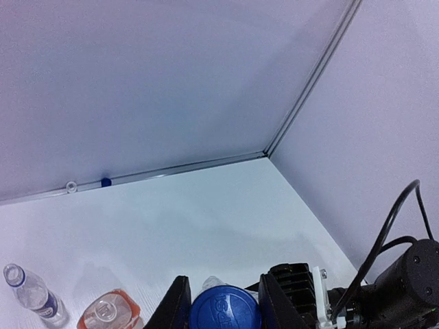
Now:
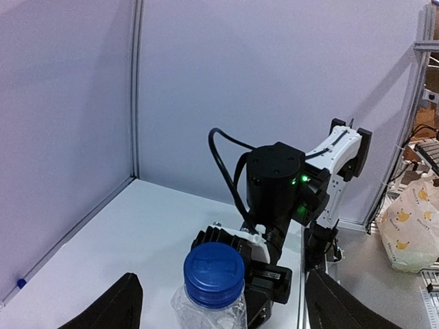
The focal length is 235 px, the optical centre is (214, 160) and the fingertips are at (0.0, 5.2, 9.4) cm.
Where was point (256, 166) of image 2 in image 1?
[412, 268]
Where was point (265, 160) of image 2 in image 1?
[424, 263]
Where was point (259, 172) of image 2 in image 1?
[411, 278]
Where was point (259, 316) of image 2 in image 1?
out of view
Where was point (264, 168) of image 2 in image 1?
[417, 276]
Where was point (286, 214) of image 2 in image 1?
[391, 327]
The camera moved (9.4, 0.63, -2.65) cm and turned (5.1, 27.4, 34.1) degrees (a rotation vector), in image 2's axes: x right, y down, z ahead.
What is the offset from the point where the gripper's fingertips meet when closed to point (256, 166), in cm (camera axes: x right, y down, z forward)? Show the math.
Same point in image 1: (412, 268)
Lens distortion: too large to triangulate
Depth: about 24.6 cm
Right of the camera = (x - centre x) * depth / focal length = (256 - 214) * 24.6 / 235 = 4.4 cm
Down from the camera = (y - centre y) * depth / focal length = (166 - 160) * 24.6 / 235 = 0.6 cm
From the fingertips = (right, down, depth) - fingertips = (4.4, 0.6, 24.6) - (0.0, 5.2, 9.4) = (4.4, -4.6, 15.2) cm
Between the fingers? no
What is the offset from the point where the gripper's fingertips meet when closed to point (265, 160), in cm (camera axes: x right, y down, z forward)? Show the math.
Same point in image 1: (424, 263)
Lens distortion: too large to triangulate
Depth: about 25.4 cm
Right of the camera = (x - centre x) * depth / focal length = (265 - 214) * 25.4 / 235 = 5.5 cm
Down from the camera = (y - centre y) * depth / focal length = (160 - 160) * 25.4 / 235 = 0.0 cm
From the fingertips = (right, down, depth) - fingertips = (5.5, 0.0, 25.4) - (0.0, 5.2, 9.4) = (5.5, -5.2, 16.0) cm
Between the fingers? no
